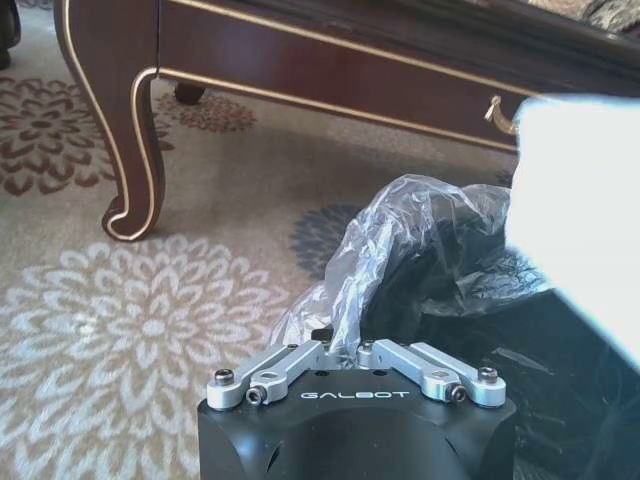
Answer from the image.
camera proximity pixel (89, 420) vs pixel (362, 34):
Pixel (89, 420)
depth to pixel (26, 335):
526 millimetres
depth of pixel (128, 46):
514 millimetres
pixel (561, 42) z-depth:
551 millimetres
pixel (123, 146) distance from viewpoint:
602 millimetres
